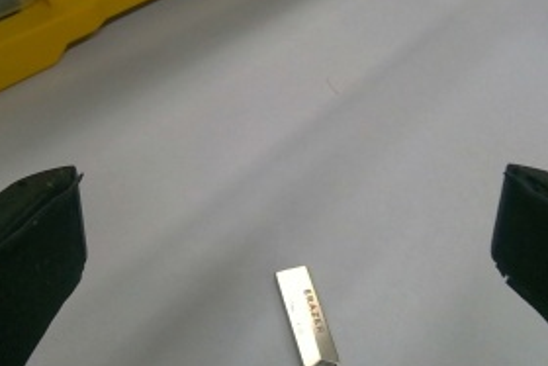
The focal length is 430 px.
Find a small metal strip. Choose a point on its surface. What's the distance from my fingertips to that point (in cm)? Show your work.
Where the fingertips would meet: pixel (279, 183), depth ≈ 11.4 cm
Small metal strip: pixel (308, 320), depth ≈ 14.6 cm
Forward = object depth - fingertip depth = 14.6 - 11.4 = 3.2 cm
Right of the fingertips ≈ 1.3 cm
Down from the fingertips ≈ 5.0 cm
Total distance = √(forward² + right² + down²) = √(3.2² + 1.3² + 5.0²) = 6.1 cm
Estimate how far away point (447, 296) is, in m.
0.156
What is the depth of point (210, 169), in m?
0.182
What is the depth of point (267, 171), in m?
0.183
